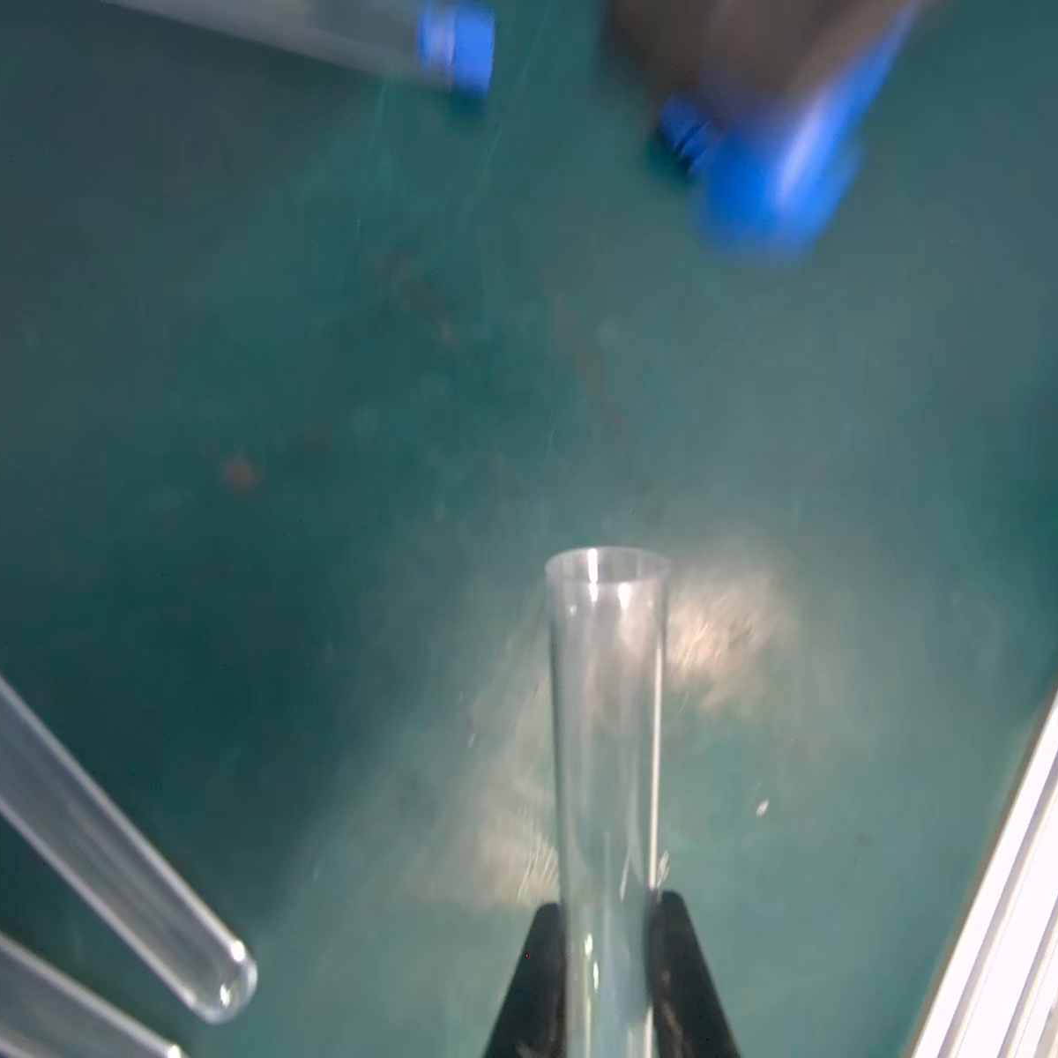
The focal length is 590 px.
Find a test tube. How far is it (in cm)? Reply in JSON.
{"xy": [18, 743], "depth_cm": 13.6}
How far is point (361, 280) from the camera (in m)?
0.16
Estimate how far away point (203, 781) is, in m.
0.15
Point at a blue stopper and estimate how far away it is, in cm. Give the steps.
Pixel: (447, 56)
Opposite edges: (418, 49), (494, 49)
Apparent size = 494 - 418 = 76 px
Physical size ≈ 2.2 cm
Depth = focal length · physical size / apparent size = 590 · 2.2 / 76 = 17.1 cm
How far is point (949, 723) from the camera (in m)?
0.23
